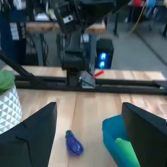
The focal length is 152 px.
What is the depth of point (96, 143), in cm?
39.6
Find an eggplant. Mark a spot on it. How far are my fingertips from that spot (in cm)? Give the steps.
Where the fingertips would meet: at (93, 108), depth ≈ 10.9 cm
Eggplant: at (74, 142), depth ≈ 36.4 cm
Ahead = object depth - fingertip depth = 36.4 - 10.9 = 25.5 cm
Right of the fingertips ≈ -2.3 cm
Down from the fingertips ≈ 12.5 cm
Straight-line distance = sqrt(ahead^2 + right^2 + down^2) = sqrt(25.5^2 + (-2.3)^2 + 12.5^2) = 28.5 cm
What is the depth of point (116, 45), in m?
3.547
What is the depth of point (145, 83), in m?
0.609
